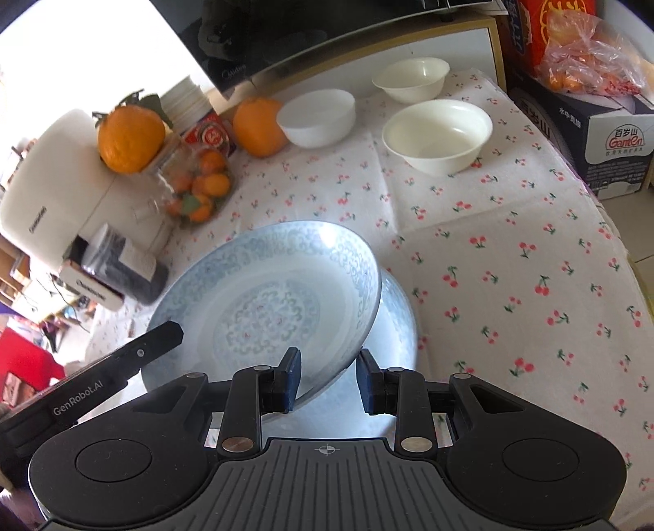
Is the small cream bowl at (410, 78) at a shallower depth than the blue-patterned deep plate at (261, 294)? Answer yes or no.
no
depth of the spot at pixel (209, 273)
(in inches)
About 8 in from the camera.
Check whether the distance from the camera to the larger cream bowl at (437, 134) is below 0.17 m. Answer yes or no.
no
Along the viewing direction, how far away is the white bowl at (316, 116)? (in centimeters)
40 cm.
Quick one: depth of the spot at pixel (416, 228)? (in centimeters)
Roughly 27 cm from the viewpoint.
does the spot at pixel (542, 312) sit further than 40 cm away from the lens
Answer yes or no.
no
